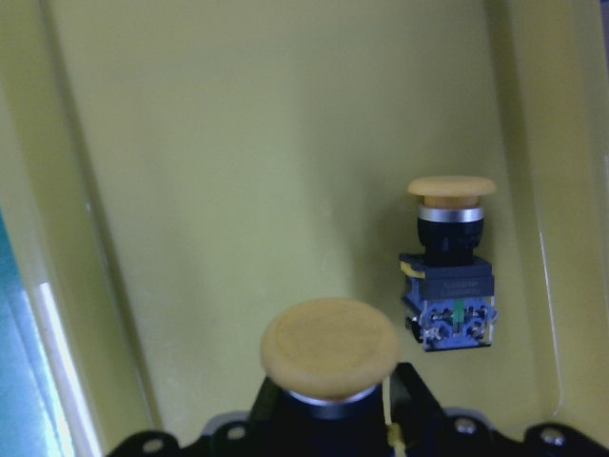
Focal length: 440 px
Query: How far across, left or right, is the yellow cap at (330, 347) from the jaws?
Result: left: 0.5 cm
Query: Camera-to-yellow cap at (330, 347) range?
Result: 12.5 cm
